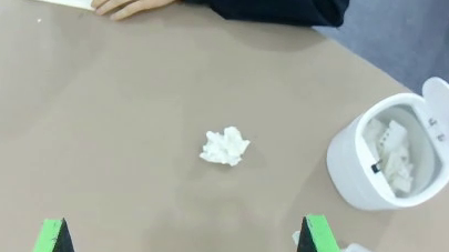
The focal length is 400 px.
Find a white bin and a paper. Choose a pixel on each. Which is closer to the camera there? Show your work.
White bin: pixel (444, 133), depth ≈ 45.8 cm
Paper: pixel (224, 149), depth ≈ 58.2 cm
Compare the depths: 45.8 < 58.2
Answer: white bin
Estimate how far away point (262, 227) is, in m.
0.568
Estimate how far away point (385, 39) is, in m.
1.617
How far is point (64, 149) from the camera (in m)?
0.589
